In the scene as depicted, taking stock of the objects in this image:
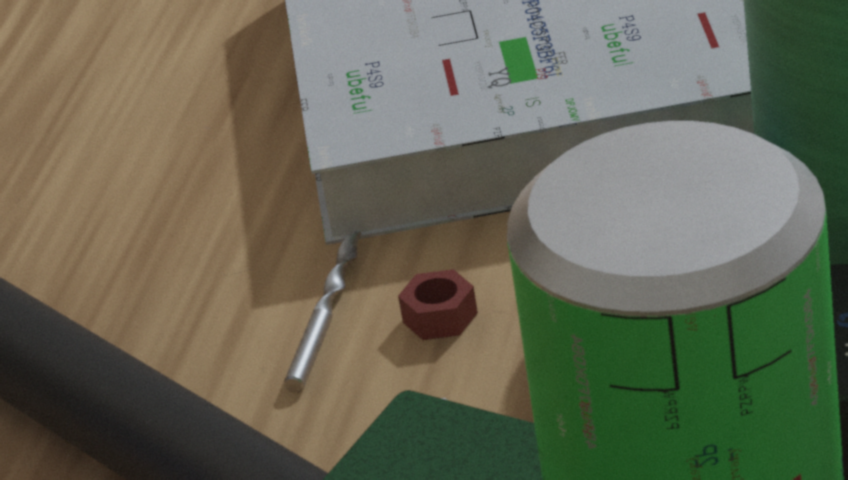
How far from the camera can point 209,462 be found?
58.0 centimetres

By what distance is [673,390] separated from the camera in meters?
0.434

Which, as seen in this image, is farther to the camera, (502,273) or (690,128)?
(502,273)

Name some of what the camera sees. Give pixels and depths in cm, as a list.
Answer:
- nut (438, 304): 64.1 cm

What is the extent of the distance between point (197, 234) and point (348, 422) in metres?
0.094

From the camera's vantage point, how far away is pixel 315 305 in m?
0.662

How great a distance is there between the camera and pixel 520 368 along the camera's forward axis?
0.630 metres

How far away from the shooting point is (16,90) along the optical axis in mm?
768

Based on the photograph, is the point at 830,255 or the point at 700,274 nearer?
the point at 700,274

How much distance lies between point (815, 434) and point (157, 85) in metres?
0.347

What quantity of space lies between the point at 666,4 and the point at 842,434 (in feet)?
0.624

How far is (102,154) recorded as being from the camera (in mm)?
734

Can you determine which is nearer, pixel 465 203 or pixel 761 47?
pixel 761 47

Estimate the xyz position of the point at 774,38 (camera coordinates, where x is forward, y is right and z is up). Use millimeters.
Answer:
(587, 77, 44)

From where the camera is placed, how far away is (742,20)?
0.700 meters

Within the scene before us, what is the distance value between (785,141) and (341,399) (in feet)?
0.395

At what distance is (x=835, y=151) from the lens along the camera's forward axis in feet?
1.934

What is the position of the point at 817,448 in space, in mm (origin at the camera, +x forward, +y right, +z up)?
(455, 67, -35)
